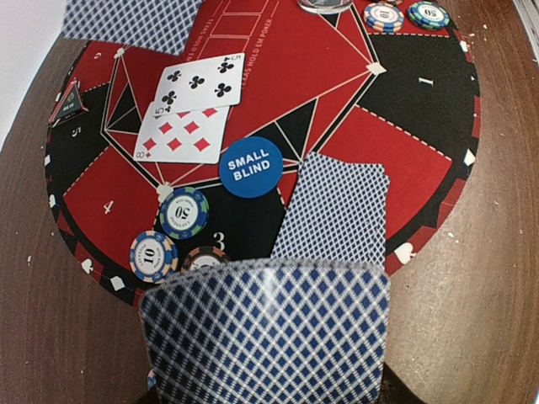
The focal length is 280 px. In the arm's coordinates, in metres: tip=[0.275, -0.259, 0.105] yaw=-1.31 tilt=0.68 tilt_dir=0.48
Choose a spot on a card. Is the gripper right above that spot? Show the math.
Card: at (208, 83)
Spot straight below the gripper: (280, 357)
Gap right in the picture ≈ -0.082 m
Gap up in the picture ≈ 0.195 m
Picture right, in the arm's axes = (cos(yaw), sin(yaw)) = (cos(-1.31), sin(-1.31)) = (0.258, -0.966)
Picture up, in the arm's axes = (-sin(yaw), cos(yaw)) = (0.966, 0.258)
Move = gap right × picture right + gap up × picture up = -0.082 × (0.258, -0.966) + 0.195 × (0.966, 0.258) = (0.167, 0.130) m
Goal = tip + move = (0.275, -0.259) + (0.167, 0.130) = (0.442, -0.129) m
Distance to move = √(0.167² + 0.130²) = 0.212 m
Lined up (within 0.02 m)? 0.212 ≥ 0.02, so no
